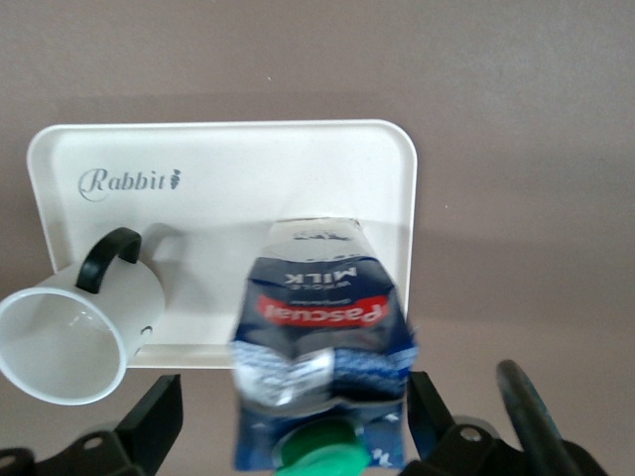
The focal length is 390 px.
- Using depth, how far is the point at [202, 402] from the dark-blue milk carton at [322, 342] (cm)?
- Best guess: 30.5 cm.
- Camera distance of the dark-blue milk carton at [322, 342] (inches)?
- Looks like 5.5 in.
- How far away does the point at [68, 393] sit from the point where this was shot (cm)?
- About 28.4 cm from the camera.
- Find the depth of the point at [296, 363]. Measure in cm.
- 13.1 cm from the camera.
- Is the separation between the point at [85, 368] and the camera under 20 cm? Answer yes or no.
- no
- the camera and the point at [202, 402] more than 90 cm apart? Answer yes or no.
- no
